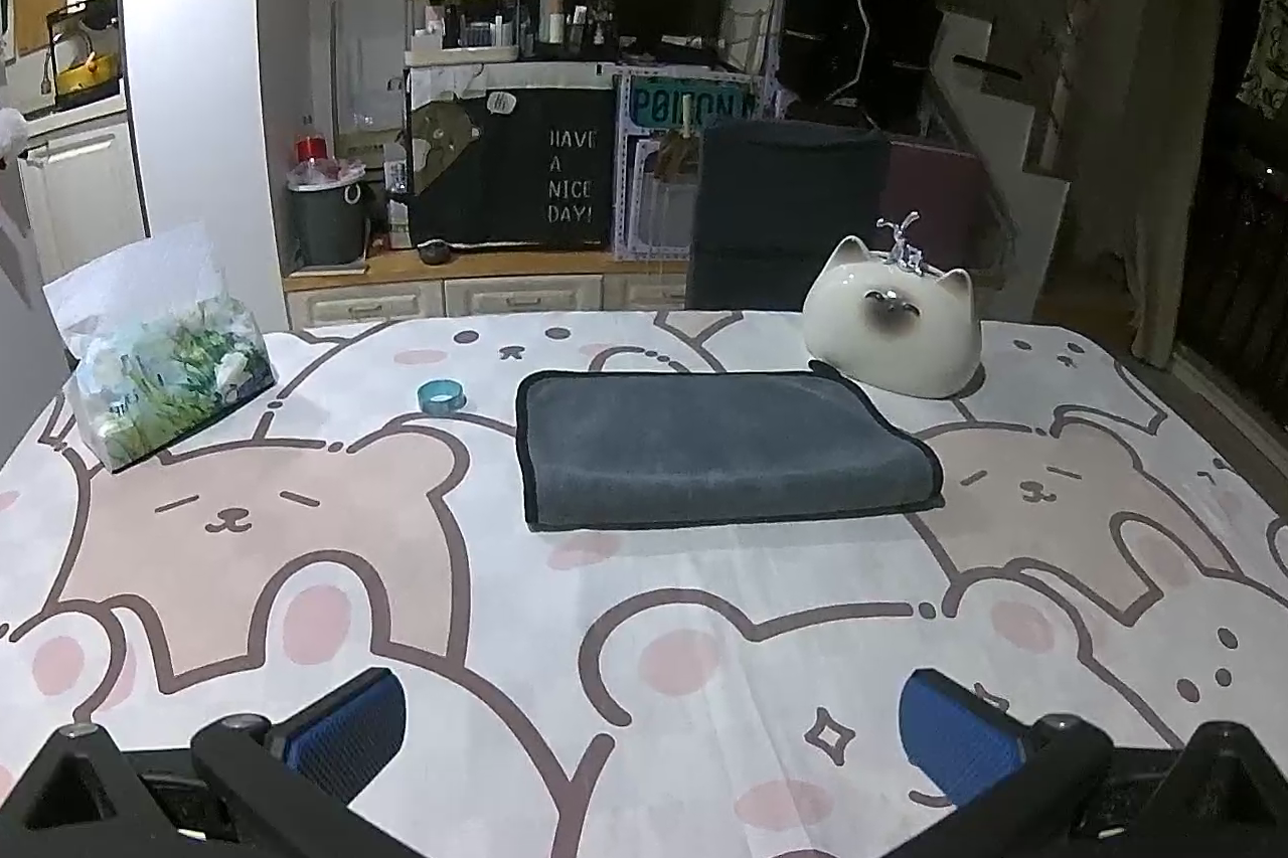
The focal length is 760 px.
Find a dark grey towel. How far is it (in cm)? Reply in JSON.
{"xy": [721, 452], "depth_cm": 55.2}
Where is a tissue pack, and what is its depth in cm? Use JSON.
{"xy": [160, 361], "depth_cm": 51.3}
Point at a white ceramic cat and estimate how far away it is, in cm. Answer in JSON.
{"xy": [894, 326], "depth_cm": 63.7}
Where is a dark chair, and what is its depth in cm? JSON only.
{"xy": [790, 209], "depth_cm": 132.1}
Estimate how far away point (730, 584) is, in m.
0.46
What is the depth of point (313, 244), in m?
2.05
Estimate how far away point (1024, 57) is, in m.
1.92
